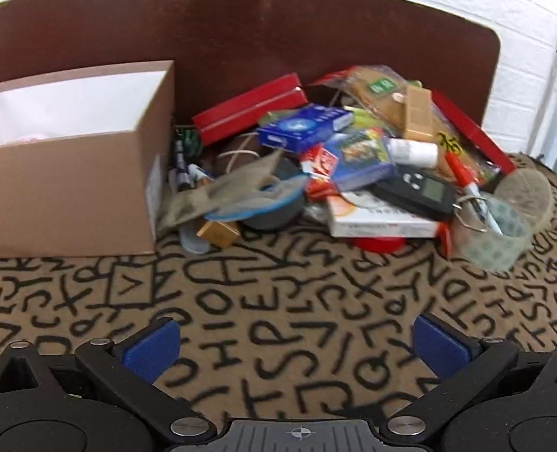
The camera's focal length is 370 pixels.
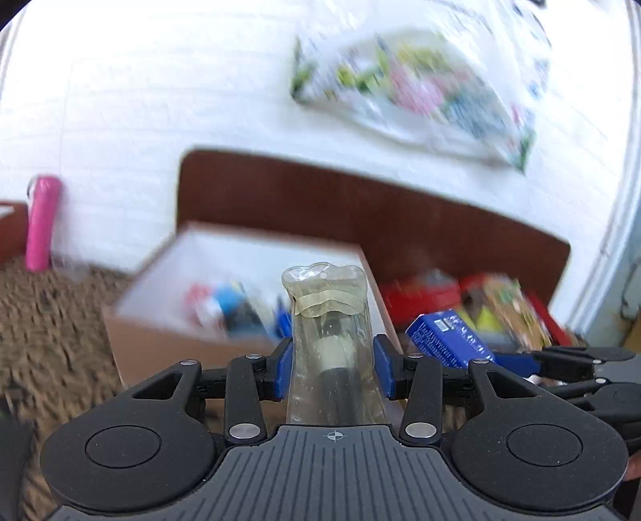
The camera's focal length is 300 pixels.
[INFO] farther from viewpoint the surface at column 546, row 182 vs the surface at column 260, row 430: The surface at column 546, row 182
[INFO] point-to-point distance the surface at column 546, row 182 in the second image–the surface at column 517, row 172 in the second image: 97 mm
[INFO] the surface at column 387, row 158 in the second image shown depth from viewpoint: 484 mm
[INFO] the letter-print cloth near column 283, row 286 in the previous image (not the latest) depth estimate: 306 mm
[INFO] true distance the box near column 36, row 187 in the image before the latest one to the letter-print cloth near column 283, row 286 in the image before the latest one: 224 mm
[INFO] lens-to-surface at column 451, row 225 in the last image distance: 508 mm
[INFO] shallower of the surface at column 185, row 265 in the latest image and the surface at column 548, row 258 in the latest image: The surface at column 185, row 265 in the latest image
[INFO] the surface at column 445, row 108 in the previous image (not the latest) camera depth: 434 mm
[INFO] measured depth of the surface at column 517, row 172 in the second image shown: 500 mm
